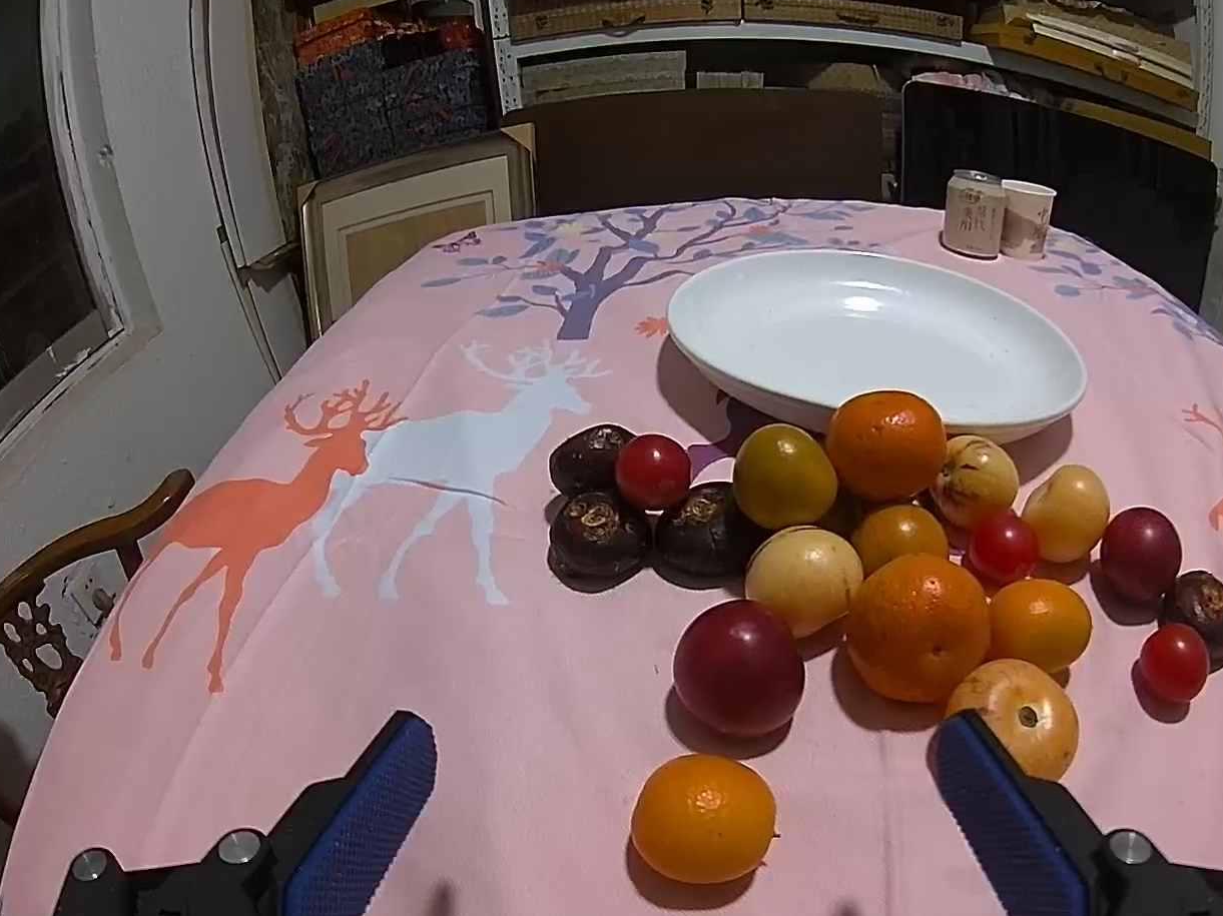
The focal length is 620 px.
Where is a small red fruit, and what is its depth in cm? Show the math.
Location: (651, 469)
Edges: (615, 472), (691, 472)
Apparent size = 691 - 615 = 76 px
Real size ≈ 2.9 cm
Depth = focal length * real size / apparent size = 620 * 2.9 / 76 = 23.7 cm
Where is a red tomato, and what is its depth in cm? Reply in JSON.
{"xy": [1174, 658], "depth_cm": 16.8}
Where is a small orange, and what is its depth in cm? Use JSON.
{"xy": [919, 617], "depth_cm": 17.1}
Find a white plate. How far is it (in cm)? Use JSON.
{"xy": [795, 332], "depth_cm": 38.7}
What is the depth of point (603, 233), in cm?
61.6
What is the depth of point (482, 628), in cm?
22.1
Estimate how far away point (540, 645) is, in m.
0.22
